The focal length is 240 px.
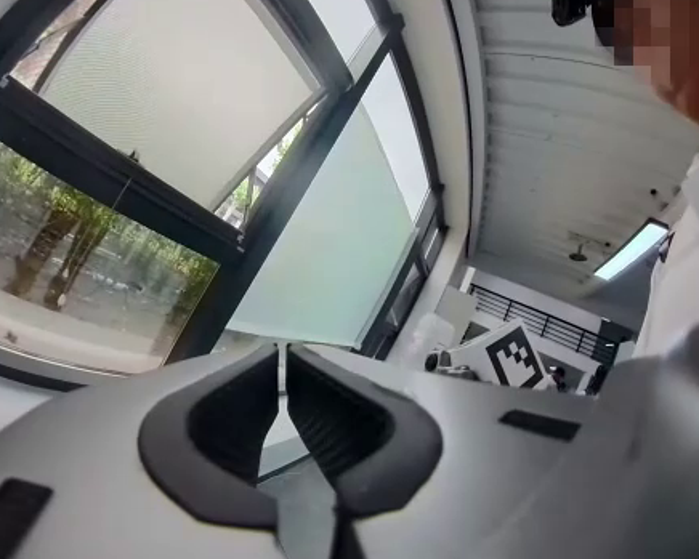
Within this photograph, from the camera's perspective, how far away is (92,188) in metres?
0.314

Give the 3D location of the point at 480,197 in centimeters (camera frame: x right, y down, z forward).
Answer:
(144.6, -81.5, 249.8)

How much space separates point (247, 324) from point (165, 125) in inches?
35.05

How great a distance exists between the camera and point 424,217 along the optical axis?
2409mm

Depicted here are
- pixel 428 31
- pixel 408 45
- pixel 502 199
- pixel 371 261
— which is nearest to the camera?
pixel 428 31

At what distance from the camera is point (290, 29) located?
0.544 m

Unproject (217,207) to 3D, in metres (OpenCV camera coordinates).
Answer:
(-0.538, -0.288, 0.858)

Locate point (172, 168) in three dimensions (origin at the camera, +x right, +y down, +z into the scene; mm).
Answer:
(-636, -392, 659)

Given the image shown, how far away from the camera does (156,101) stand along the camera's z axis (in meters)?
0.475

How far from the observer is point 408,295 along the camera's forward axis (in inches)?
114.50

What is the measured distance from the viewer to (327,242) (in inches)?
50.68

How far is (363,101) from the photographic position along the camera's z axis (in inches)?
43.82

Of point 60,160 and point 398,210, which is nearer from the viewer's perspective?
point 60,160

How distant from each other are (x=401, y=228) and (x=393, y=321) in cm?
115.7

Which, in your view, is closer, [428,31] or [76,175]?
[76,175]

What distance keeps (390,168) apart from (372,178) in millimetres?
224

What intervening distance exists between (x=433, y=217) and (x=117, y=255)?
2.658m

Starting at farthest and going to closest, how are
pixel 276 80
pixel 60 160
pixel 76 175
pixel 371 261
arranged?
pixel 371 261 > pixel 276 80 > pixel 76 175 > pixel 60 160

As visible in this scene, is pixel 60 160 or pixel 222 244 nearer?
pixel 60 160

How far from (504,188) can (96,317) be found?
3.311 m

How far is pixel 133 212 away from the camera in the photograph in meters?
0.420

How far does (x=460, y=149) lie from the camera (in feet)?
6.021

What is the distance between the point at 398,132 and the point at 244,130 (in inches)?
46.58
